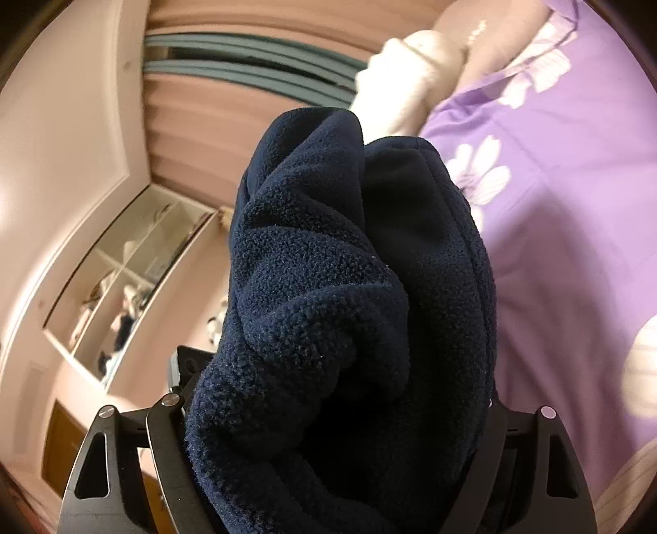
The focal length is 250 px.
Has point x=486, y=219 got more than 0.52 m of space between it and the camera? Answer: no
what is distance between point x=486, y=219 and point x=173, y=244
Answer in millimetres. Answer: 1963
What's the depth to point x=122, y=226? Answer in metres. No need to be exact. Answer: 1.49
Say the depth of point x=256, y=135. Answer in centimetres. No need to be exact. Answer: 135
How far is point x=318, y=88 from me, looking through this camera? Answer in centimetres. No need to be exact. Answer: 102
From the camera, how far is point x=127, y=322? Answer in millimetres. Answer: 1270
